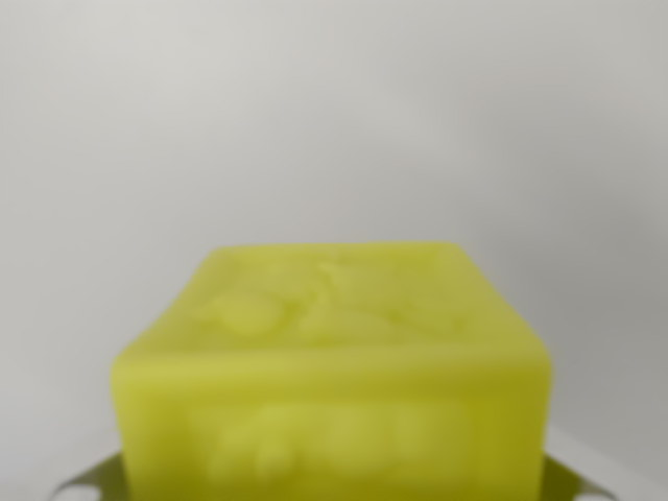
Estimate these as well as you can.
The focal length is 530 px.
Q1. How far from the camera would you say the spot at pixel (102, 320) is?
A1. 0.390 m

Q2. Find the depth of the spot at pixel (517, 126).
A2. 0.351 m

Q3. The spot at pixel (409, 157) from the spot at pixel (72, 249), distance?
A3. 0.244 m

